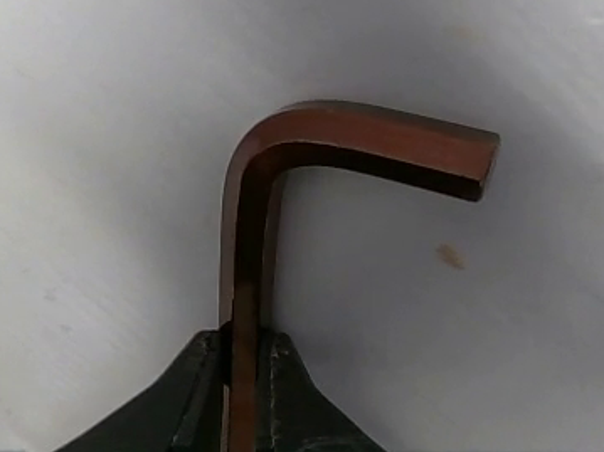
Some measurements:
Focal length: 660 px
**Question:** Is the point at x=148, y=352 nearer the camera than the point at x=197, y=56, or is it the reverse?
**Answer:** The point at x=197, y=56.

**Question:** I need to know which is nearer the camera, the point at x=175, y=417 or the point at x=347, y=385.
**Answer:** The point at x=175, y=417.

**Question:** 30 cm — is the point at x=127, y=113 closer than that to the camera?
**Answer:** Yes.

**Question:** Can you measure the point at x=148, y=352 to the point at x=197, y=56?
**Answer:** ~7.5 cm.

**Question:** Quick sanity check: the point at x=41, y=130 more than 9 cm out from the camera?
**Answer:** Yes.

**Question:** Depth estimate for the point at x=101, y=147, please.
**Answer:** ~13.4 cm.

